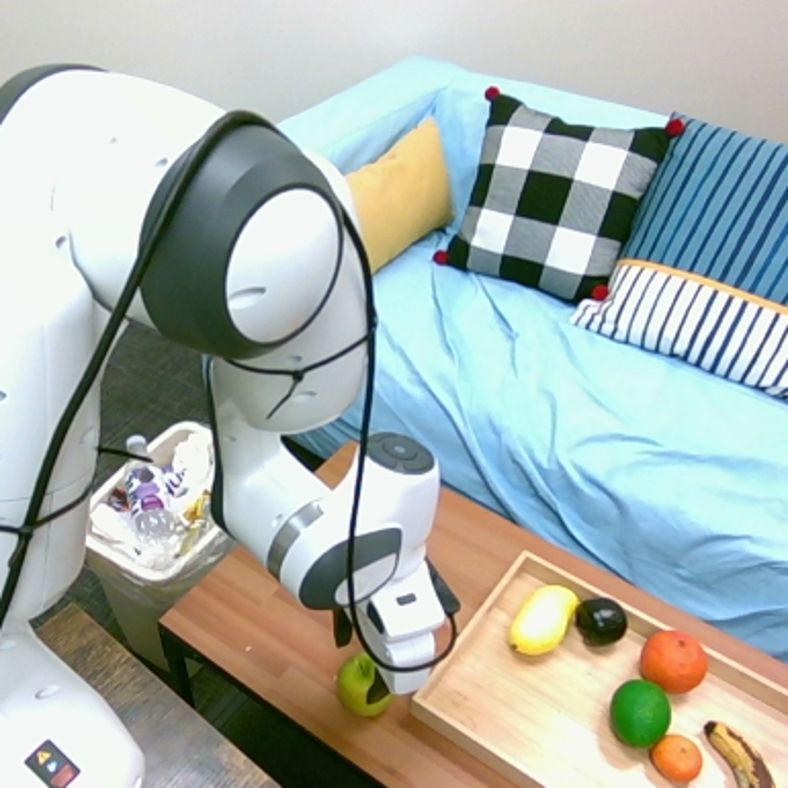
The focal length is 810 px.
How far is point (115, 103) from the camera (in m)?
0.37
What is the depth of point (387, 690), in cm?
90.2
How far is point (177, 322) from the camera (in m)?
0.36
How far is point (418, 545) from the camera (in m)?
0.77
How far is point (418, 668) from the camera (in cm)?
80.2
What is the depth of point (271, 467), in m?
0.74
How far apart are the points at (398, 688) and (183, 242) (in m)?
0.59
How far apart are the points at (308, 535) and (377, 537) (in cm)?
6.1
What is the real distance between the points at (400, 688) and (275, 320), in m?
0.54
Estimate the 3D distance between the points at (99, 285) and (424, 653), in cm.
53.1
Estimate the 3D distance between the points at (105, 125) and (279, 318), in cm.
11.8
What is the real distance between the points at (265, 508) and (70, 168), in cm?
39.7
